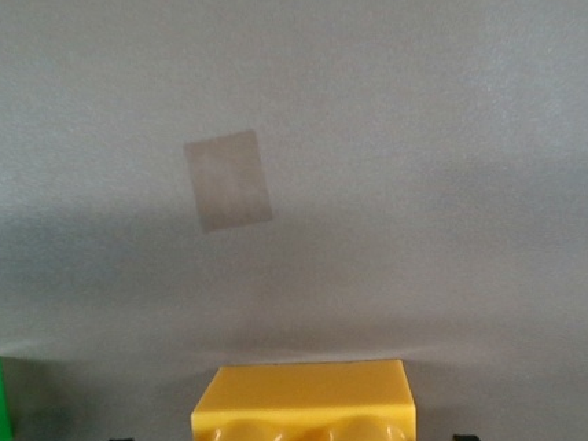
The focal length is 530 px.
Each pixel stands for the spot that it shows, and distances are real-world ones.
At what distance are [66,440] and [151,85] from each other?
4.93 inches

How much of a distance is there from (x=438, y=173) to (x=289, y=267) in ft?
0.190

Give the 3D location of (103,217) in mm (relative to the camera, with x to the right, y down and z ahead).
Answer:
(-63, -1, 180)

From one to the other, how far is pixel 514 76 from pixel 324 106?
61mm

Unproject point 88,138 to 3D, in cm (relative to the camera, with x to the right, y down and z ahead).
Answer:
(-6.6, -2.7, 17.9)

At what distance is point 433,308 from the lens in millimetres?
175

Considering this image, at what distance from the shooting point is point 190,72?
175mm

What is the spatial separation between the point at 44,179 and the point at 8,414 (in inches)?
3.27

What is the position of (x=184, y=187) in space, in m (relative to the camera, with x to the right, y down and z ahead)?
(-0.035, -0.011, 0.178)

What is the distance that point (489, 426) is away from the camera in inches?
6.93

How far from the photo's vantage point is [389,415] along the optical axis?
0.466 ft

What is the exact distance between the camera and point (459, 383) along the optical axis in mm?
176

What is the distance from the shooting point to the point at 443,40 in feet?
0.552

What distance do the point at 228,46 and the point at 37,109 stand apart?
65mm

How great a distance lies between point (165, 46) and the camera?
0.175 m

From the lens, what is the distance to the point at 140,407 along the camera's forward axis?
7.26 inches

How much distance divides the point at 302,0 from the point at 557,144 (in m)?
0.093

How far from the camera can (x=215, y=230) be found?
0.584ft
